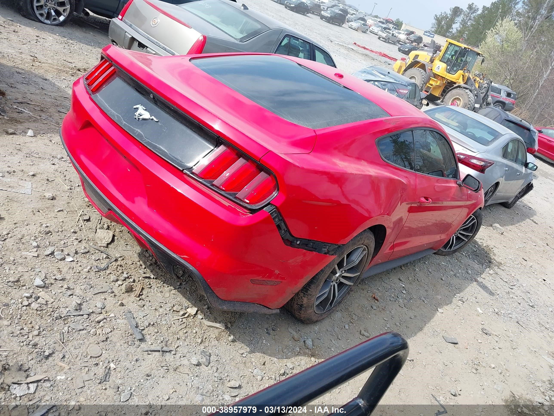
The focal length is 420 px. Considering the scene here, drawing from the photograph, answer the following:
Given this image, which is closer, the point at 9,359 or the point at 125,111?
the point at 9,359

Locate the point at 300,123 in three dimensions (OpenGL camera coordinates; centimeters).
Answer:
(14, 50, -247)

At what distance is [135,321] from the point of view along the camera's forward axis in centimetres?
254

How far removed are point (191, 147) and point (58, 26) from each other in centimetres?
760

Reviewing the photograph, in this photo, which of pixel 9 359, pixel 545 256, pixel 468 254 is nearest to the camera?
pixel 9 359

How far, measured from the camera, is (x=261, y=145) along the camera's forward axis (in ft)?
6.98

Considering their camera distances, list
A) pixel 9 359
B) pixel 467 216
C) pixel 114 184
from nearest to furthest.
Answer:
1. pixel 9 359
2. pixel 114 184
3. pixel 467 216

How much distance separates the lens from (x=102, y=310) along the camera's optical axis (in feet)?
8.30

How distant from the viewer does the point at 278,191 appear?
2.14 metres

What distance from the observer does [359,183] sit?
8.39 ft

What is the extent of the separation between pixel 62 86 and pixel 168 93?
401 centimetres

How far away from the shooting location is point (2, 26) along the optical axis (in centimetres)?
680

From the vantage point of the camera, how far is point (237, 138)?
7.01 feet

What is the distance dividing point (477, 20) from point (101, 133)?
245ft

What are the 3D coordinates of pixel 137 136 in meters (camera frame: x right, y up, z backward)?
(-0.79, 0.40, -2.36)

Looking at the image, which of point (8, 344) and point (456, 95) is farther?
point (456, 95)

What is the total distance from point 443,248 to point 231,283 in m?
3.94

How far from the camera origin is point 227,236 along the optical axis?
2125 millimetres

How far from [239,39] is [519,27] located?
46.9m

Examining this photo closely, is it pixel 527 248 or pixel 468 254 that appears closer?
pixel 468 254

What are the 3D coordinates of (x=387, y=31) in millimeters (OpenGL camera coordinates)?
(14150, 22593, -53312)

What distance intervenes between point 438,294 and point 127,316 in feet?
10.8

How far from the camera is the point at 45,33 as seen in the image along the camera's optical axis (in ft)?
24.3
